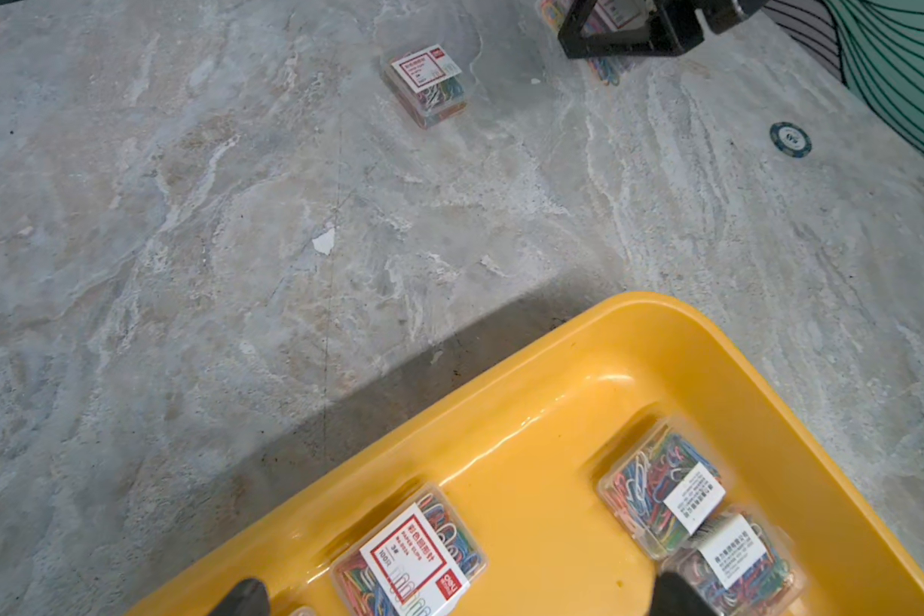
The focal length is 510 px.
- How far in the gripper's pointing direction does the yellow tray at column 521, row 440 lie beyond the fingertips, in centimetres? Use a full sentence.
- For the fingertips to be even with the yellow tray at column 521, row 440, the arm must advance 17.5 cm.
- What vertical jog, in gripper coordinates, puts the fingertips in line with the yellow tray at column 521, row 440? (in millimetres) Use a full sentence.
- The up/down move of the end effector in its own frame that lines it up with the yellow tray at column 521, row 440 is 118 mm down.
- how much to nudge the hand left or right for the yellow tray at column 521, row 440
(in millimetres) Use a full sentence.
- In the left-right direction, the yellow tray at column 521, row 440 is displaced from the claw by 38 mm right.
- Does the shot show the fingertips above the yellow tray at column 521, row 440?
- No.
